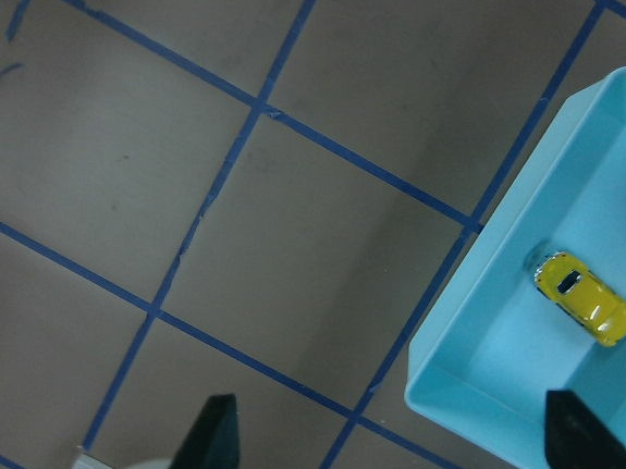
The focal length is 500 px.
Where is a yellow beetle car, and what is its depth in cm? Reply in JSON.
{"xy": [564, 280], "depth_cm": 46.5}
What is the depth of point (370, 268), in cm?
50.8
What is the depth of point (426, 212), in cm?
49.6
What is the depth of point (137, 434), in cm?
54.9
